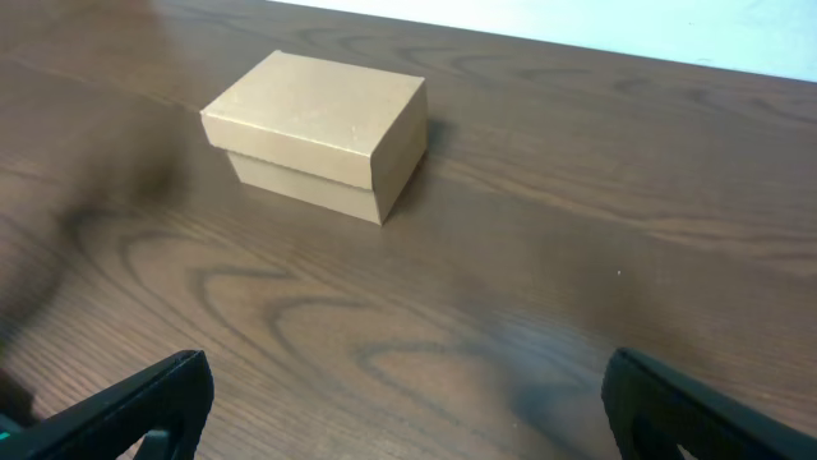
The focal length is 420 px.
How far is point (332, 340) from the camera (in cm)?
37.1
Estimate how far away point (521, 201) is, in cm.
45.7
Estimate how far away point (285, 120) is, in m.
0.404
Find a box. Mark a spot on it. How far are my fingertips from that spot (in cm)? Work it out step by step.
Where the fingertips would meet: pixel (403, 380), depth ≈ 9.5 cm
Box: pixel (315, 123), depth ≈ 39.9 cm
Forward = object depth − fingertip depth = 39.9 − 9.5 = 30.4 cm
Right of the fingertips ≈ -8.5 cm
Down from the fingertips ≈ -13.6 cm
Distance = √(forward² + right² + down²) = √(30.4² + (-8.5)² + (-13.6)²) = 34.4 cm
